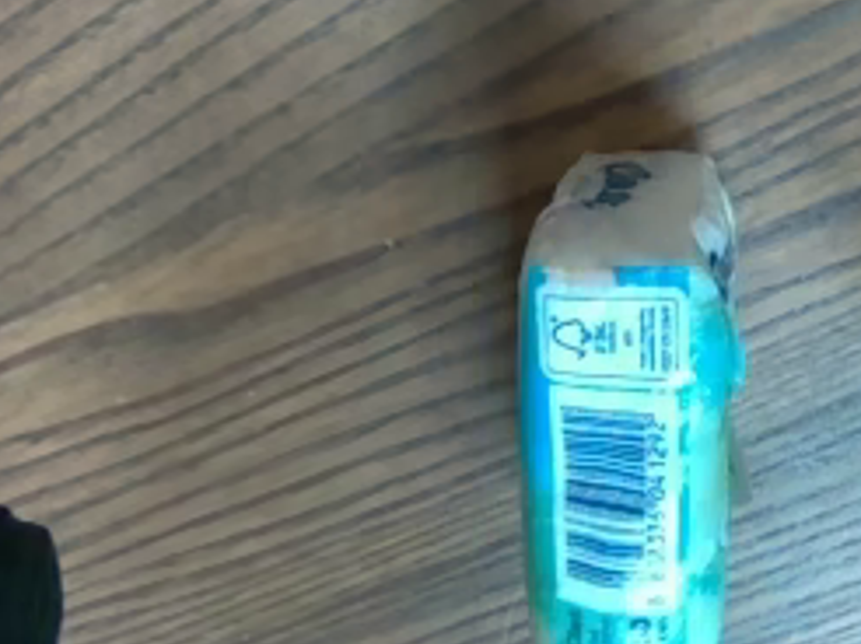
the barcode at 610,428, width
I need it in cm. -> 1.5 centimeters
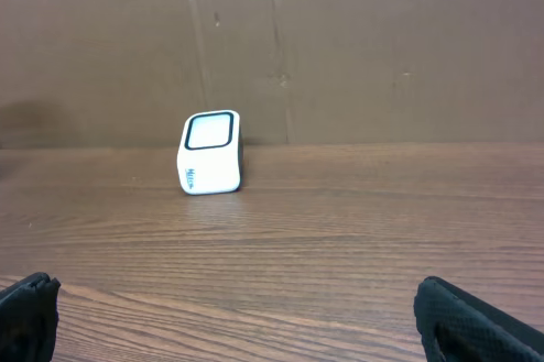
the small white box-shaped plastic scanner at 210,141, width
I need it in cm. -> 9.2 centimeters
